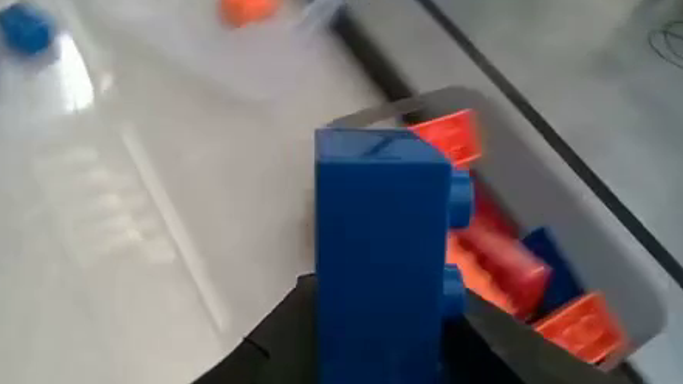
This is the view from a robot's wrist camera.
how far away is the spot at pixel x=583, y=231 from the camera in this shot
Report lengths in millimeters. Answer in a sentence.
From the lens, the spot at pixel x=583, y=231 is about 323 mm away.

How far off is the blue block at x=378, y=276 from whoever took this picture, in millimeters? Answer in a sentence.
The range from the camera to the blue block at x=378, y=276 is 78 mm.

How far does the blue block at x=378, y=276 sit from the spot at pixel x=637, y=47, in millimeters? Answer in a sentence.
In the real scene, the spot at pixel x=637, y=47 and the blue block at x=378, y=276 are separated by 2477 mm, point to point.

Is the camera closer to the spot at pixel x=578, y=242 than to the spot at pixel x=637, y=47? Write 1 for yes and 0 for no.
1

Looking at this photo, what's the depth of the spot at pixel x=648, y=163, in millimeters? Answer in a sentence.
The spot at pixel x=648, y=163 appears at a camera distance of 1726 mm.

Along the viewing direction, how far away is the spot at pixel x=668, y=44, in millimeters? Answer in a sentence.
In camera coordinates, the spot at pixel x=668, y=44 has a depth of 2208 mm.

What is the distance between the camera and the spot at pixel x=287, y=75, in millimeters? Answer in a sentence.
The camera's distance to the spot at pixel x=287, y=75 comes out to 437 mm.

